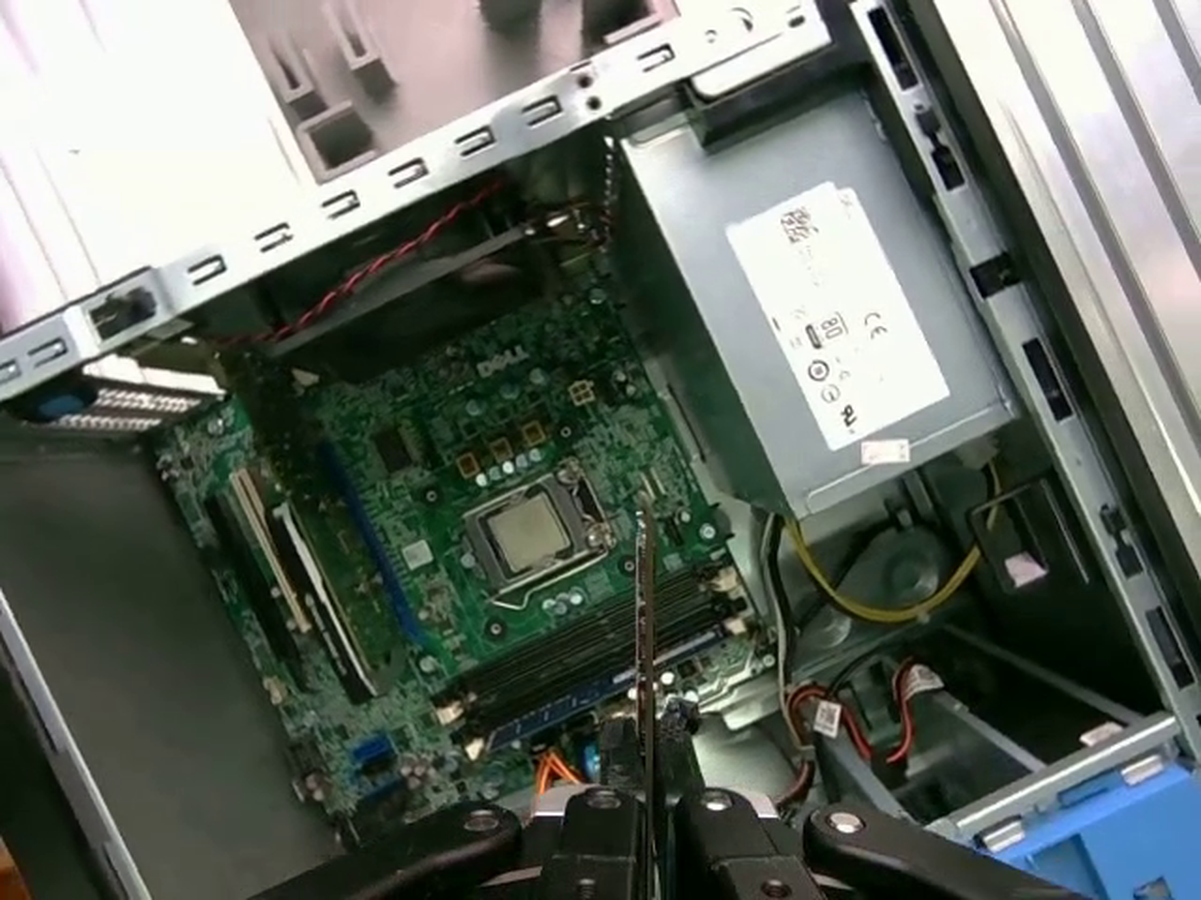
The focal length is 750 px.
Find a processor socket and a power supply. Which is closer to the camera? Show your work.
Processor socket: at (530, 535), depth ≈ 37.1 cm
Power supply: at (826, 302), depth ≈ 23.5 cm
Compare the depths: 23.5 < 37.1
Closer to the camera: power supply
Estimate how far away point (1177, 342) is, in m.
0.390
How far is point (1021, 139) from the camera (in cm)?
22.0
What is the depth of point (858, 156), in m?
0.234
